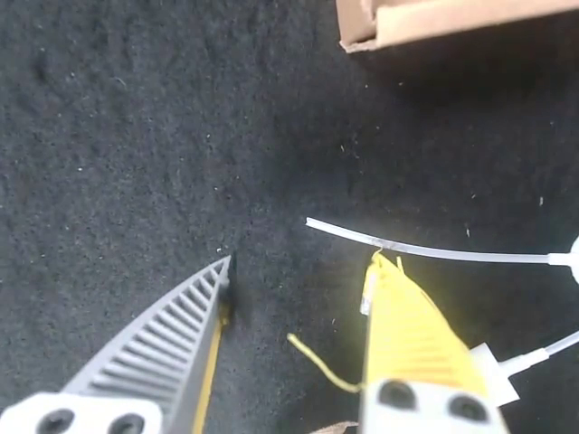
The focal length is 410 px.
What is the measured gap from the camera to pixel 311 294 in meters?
0.17

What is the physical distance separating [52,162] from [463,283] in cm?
16.2

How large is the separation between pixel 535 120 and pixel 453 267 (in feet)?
0.20

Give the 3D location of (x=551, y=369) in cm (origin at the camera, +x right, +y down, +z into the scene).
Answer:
(11.3, 6.6, 17.1)

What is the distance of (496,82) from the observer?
0.462ft

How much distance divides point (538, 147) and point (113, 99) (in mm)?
151

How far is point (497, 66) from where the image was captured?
0.457ft

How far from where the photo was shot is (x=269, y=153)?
0.15m

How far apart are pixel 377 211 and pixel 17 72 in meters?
0.14

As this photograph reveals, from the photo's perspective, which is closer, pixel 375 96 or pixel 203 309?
pixel 203 309

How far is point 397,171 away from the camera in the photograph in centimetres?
15.0

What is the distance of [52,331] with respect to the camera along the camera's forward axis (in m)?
0.17

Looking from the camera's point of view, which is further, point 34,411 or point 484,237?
point 484,237

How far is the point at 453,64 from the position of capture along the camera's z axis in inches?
5.49

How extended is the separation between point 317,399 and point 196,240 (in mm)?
87

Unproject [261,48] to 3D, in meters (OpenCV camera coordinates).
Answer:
(-0.006, -0.055, 0.139)

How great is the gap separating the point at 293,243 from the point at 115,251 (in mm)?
70

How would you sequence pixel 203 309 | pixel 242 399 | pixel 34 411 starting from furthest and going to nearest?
pixel 242 399 > pixel 203 309 > pixel 34 411

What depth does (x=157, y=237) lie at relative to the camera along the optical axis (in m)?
0.16

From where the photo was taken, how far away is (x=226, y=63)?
14.1 cm

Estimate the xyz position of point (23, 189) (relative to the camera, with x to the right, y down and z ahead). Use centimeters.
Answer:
(-9.6, -0.8, 15.4)

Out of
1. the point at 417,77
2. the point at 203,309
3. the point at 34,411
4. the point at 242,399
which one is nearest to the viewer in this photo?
the point at 34,411

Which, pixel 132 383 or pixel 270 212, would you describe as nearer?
pixel 132 383
